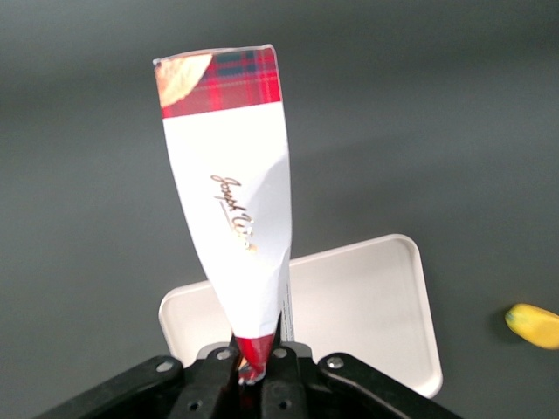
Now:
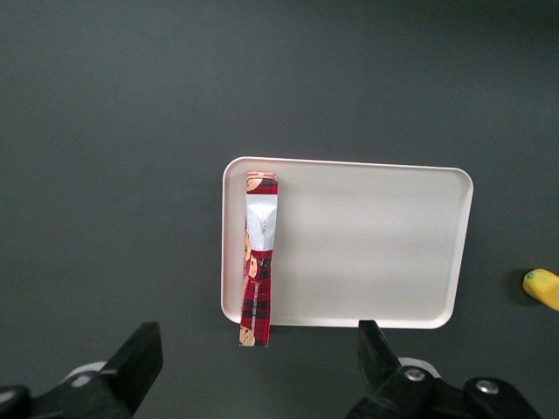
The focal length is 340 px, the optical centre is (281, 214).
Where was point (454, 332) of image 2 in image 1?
[453, 389]
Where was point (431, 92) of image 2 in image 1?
[340, 167]
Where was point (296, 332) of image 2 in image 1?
out of view
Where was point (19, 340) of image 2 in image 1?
out of view
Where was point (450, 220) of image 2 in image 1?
[406, 285]
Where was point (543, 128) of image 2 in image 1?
[473, 161]
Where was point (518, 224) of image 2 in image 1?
[481, 265]
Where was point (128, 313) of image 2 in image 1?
out of view
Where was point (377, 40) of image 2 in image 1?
hidden
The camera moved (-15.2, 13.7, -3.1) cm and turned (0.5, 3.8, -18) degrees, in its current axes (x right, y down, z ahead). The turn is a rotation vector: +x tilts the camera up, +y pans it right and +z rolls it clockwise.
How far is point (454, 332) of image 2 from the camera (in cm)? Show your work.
In image 1: (453, 389)
Lens distortion: small
With the camera's turn undone = (453, 389) rotated by (-0.5, -3.8, 18) degrees = (366, 429)
Shift in y = 429 - 332 = 97 px
Pixels from centre = 429 - 214 = 215 px
Depth = (focal length * move down - pixels from centre * move ahead) / shift = (340 * 13.7 - 215 * (-3.1)) / 97 = (4658 - (-666.5)) / 97 = 5324.5 / 97 = 54.9 cm
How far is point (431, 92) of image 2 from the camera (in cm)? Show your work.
In image 1: (340, 167)
Lens distortion: small
With the camera's turn undone = (340, 167) rotated by (-0.5, -3.8, 18) degrees = (328, 187)
Shift in x = 328 - 431 = -103 px
Pixels from centre = 328 - 281 = 47 px
Depth = (focal length * move right - pixels from centre * move ahead) / shift = (340 * (-15.2) - 47 * (-3.1)) / (-103) = (-5168 - (-145.7)) / (-103) = -5022.3 / (-103) = 48.8 cm
